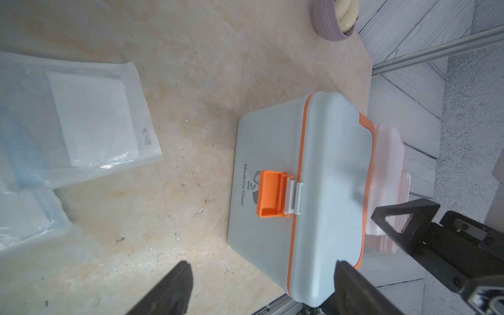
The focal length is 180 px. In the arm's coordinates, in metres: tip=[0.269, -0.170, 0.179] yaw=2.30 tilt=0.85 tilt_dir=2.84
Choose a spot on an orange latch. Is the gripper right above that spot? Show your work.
Orange latch: pixel (272, 179)
Spot straight below the gripper: (161, 203)
Gap right in the image ≈ 0.074 m
Gap up in the image ≈ 0.032 m
Image right, in the arm's axes = (cos(yaw), sin(yaw)) = (cos(2.30), sin(2.30)) = (-0.666, 0.746)
Image up, in the arm's axes = (-sin(yaw), cos(yaw)) = (-0.746, -0.666)
Move = gap right · image right + gap up · image up = 0.074 · (-0.666, 0.746) + 0.032 · (-0.746, -0.666) = (-0.073, 0.034) m
New position = tip + move = (0.269, -0.170) + (-0.073, 0.034) = (0.196, -0.136) m
Distance to move = √((-0.073)² + 0.034²) = 0.081 m
Lined up (within 0.02 m)? 0.081 ≥ 0.02, so no
